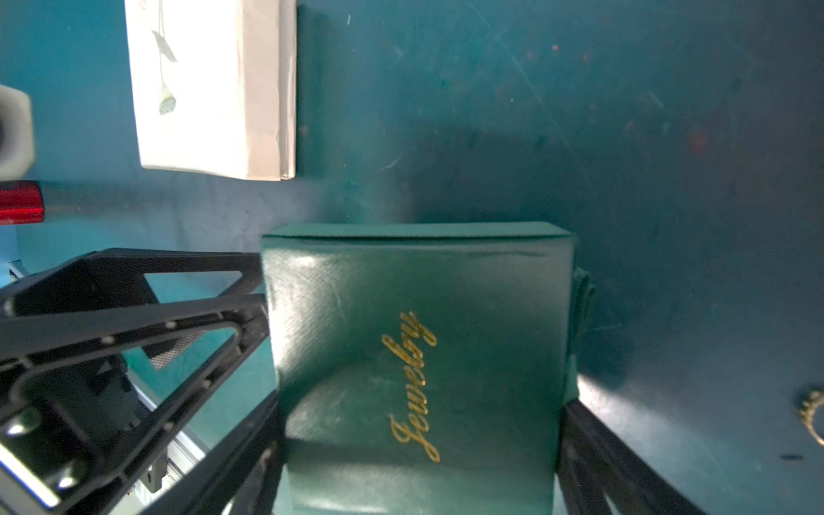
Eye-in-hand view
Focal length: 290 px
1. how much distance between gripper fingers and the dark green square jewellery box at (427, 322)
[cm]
Roughly 3.8 cm
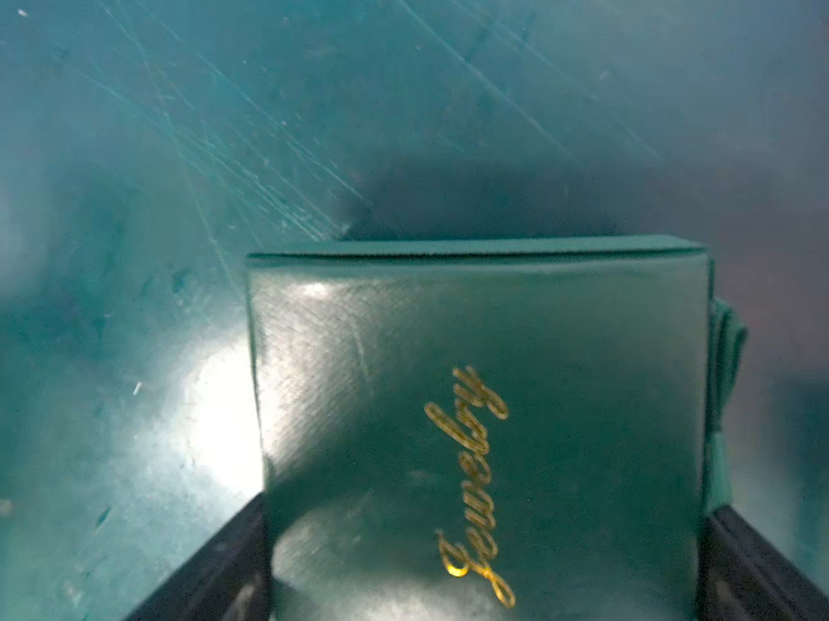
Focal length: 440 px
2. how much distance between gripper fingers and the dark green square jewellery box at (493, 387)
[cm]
Roughly 3.7 cm
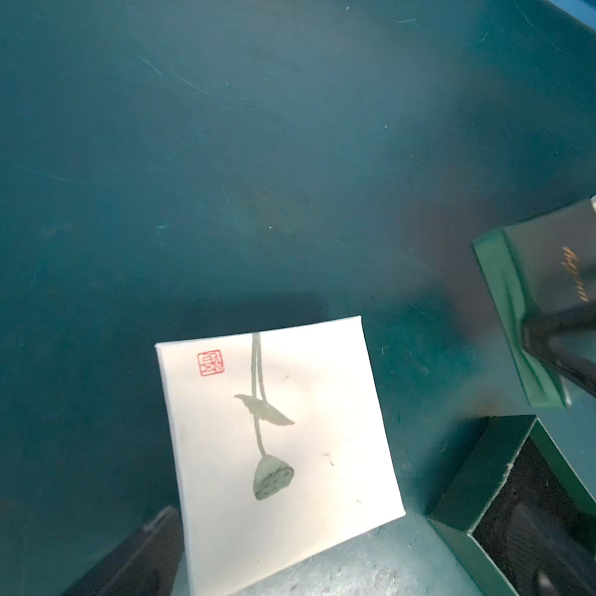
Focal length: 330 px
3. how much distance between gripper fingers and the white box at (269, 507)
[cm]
Roughly 4.4 cm
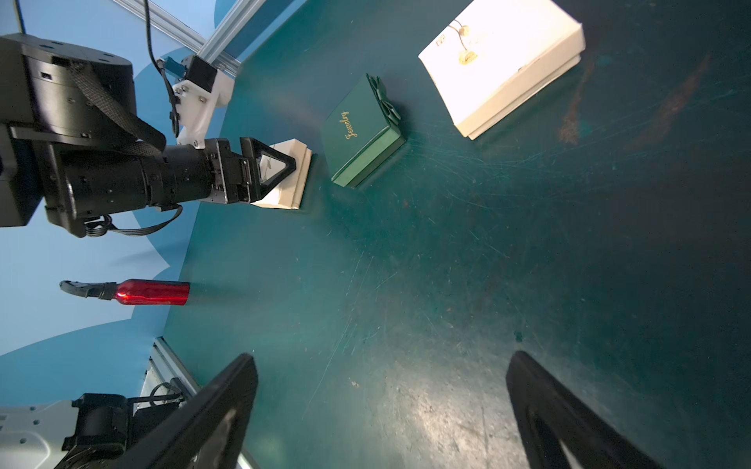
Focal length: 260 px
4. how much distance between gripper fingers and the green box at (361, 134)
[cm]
Roughly 22.4 cm
